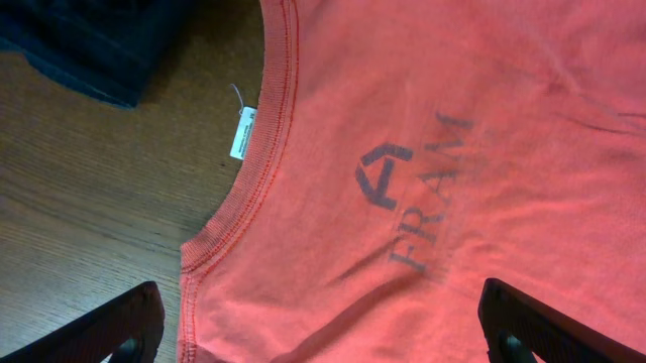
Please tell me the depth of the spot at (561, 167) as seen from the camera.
It's about 187 millimeters away.
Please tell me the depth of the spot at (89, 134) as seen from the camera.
It's about 212 millimeters away.
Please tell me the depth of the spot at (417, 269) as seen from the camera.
It's about 195 millimeters away.
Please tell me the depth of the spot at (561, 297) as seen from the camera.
It's about 190 millimeters away.
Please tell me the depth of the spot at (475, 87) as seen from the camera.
It's about 190 millimeters away.
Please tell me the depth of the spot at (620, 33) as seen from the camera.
It's about 183 millimeters away.
